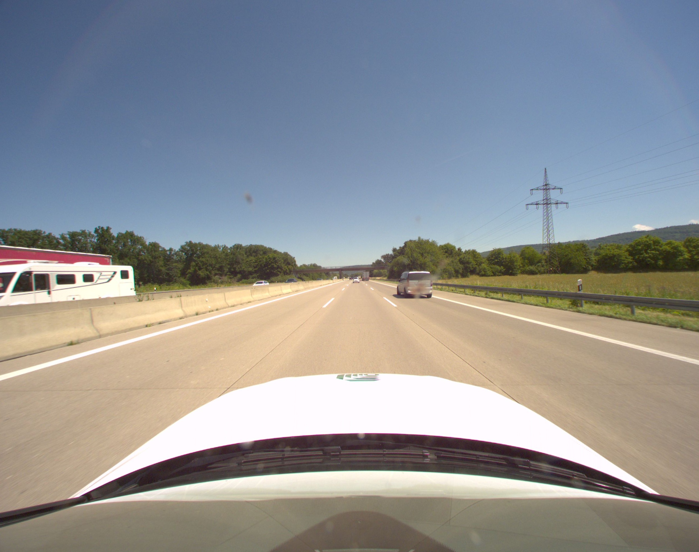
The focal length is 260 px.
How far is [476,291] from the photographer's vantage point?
21.0 meters

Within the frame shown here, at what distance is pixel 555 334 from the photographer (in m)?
6.61

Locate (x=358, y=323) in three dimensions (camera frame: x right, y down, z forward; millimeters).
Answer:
(121, 1572, 8450)

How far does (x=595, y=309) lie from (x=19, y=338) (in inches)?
665

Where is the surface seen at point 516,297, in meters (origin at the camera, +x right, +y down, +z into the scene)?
(10.35, 1.46, 16.74)

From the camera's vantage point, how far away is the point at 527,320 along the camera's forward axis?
8.72 metres

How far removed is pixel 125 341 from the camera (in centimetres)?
653

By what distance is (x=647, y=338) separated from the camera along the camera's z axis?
20.0ft

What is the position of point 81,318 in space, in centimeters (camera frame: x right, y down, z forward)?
(-703, 111, 673)

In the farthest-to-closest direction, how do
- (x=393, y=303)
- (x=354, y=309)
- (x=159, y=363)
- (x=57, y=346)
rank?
1. (x=393, y=303)
2. (x=354, y=309)
3. (x=57, y=346)
4. (x=159, y=363)

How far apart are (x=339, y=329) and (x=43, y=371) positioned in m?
5.76

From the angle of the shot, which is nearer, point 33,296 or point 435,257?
point 33,296

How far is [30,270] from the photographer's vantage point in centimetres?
1392

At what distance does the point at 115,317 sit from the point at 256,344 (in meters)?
5.08

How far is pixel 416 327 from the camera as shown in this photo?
763 cm

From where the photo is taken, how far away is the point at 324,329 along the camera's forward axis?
302 inches

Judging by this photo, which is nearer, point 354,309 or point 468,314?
point 468,314

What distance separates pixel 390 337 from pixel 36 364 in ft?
22.9

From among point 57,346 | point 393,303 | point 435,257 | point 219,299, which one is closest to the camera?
point 57,346

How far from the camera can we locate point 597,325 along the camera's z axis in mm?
7555

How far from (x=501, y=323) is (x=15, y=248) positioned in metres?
25.2

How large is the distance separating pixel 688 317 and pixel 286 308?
15.1 metres
